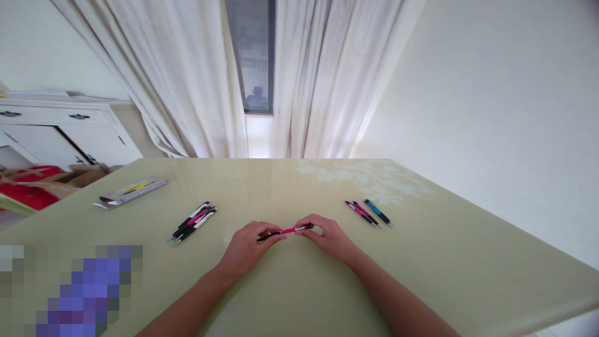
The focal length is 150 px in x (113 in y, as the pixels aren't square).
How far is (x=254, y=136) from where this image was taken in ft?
4.915

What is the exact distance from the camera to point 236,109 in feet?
4.081

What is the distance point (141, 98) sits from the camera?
960 mm

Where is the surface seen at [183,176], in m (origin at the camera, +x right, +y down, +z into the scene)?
(-1.176, 0.174, 1.523)

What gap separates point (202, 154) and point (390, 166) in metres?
1.565

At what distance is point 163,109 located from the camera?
107.3 cm

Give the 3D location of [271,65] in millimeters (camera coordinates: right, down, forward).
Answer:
(-207, -1123, 1250)

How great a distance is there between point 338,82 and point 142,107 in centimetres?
150.1

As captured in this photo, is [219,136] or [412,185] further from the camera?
[219,136]

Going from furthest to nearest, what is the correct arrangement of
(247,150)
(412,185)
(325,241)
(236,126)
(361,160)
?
(247,150) → (236,126) → (361,160) → (412,185) → (325,241)

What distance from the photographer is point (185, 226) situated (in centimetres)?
37.0

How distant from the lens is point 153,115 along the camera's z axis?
1040 mm

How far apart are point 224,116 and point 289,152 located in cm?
76.0

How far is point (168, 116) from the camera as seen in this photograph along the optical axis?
3.698 feet

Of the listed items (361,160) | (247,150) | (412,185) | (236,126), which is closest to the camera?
(412,185)

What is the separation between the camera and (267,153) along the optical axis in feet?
5.474

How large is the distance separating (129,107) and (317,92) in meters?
1.324

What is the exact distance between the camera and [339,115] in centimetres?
148.3

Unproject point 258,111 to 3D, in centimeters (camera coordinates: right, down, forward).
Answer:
(-37.4, -71.7, 148.8)

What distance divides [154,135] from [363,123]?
1.916 meters

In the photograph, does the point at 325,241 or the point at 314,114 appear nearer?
the point at 325,241

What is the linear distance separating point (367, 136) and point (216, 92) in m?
1.563
